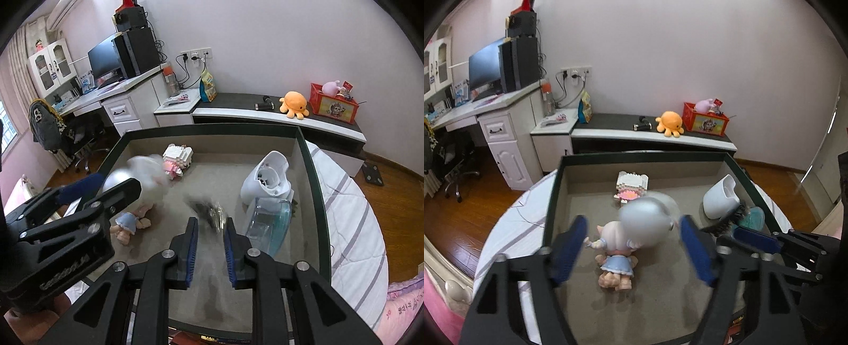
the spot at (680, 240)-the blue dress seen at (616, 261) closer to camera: the blue dress seen at (616, 261)
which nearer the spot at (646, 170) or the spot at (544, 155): the spot at (646, 170)
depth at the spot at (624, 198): 0.213 m
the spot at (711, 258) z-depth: 0.067 m
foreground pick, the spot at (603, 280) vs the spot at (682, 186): the spot at (603, 280)
